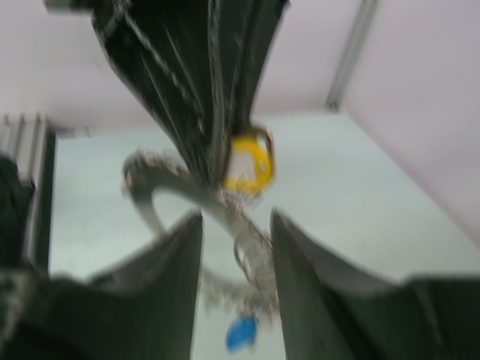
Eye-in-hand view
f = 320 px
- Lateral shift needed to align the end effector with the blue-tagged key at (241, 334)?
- right by 0.5cm
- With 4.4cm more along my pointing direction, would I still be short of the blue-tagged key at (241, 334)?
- no
